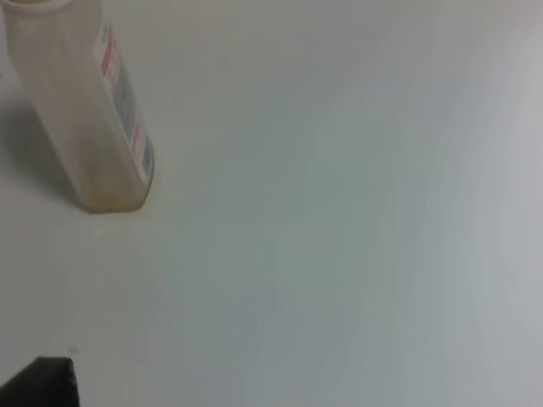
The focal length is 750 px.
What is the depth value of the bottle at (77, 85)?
roughly 13.6 inches
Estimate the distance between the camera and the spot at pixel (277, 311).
roughly 14.5 inches
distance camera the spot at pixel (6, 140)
roughly 18.1 inches
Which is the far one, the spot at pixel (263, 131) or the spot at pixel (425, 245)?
the spot at pixel (263, 131)
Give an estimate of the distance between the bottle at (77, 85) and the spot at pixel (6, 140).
roughly 5.3 inches
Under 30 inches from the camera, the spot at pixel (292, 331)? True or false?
true
